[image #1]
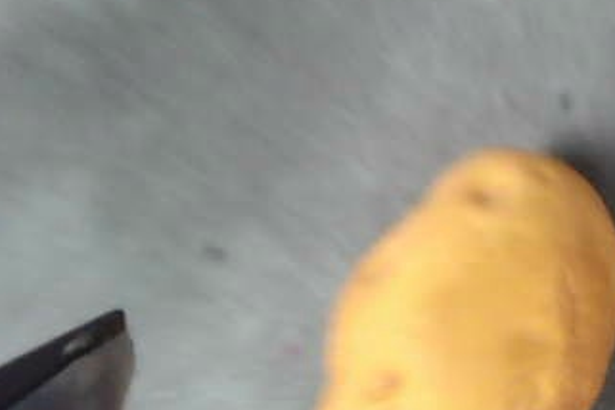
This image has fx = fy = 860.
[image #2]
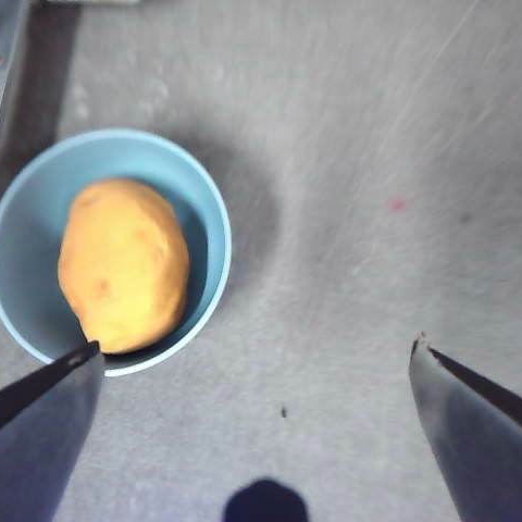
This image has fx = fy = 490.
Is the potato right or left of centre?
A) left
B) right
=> A
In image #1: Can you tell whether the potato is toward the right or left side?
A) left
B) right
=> B
